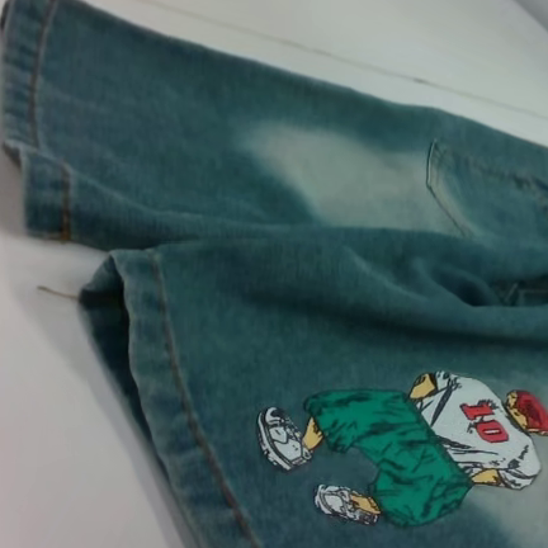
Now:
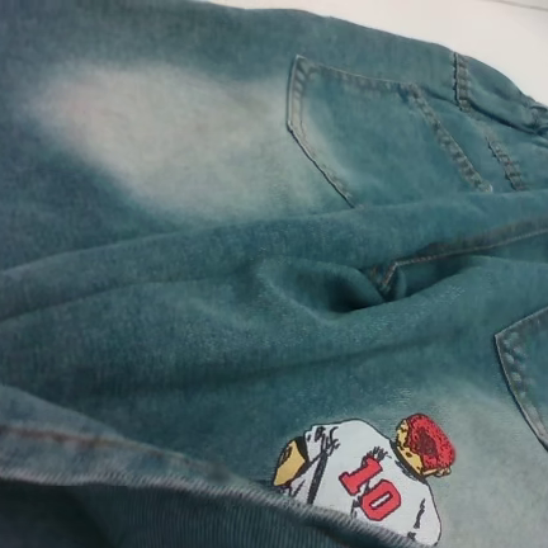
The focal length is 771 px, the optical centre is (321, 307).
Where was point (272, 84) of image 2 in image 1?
[415, 156]
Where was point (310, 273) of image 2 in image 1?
[449, 275]
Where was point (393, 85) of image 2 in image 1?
[510, 174]
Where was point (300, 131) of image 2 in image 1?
[436, 190]
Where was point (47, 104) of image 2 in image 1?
[256, 145]
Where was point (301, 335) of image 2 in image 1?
[444, 310]
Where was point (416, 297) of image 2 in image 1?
[536, 308]
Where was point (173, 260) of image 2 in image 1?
[352, 242]
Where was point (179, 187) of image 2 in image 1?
[347, 211]
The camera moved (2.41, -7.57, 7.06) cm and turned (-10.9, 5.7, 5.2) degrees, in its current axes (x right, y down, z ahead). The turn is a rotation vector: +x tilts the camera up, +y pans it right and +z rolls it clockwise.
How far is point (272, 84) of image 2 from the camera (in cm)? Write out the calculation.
Match in image 1: (415, 156)
Lens distortion: small
Without the rotation = (415, 156) rotated by (10.9, -5.7, -5.2) degrees = (319, -8)
Disparity in y = -8 − 84 = -92 px
Pixels from centre = -8 − 307 = -315 px
Depth = (focal length × move down − pixels from centre × move ahead) ÷ disparity = (771 × (-7.57) − (-315) × 7.06) ÷ (-92) = (-5836.47 − (-2223.9)) ÷ (-92) = -3612.57 ÷ (-92) = 39.3 cm
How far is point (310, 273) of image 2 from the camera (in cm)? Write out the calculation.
Match in image 1: (449, 275)
Lens distortion: small
Without the rotation = (449, 275) rotated by (10.9, -5.7, -5.2) degrees = (363, 118)
Disparity in y = 118 − 273 = -155 px
Pixels from centre = 118 − 307 = -189 px
Depth = (focal length × move down − pixels from centre × move ahead) ÷ disparity = (771 × (-7.57) − (-189) × 7.06) ÷ (-155) = (-5836.47 − (-1334.34)) ÷ (-155) = -4502.13 ÷ (-155) = 29.0 cm
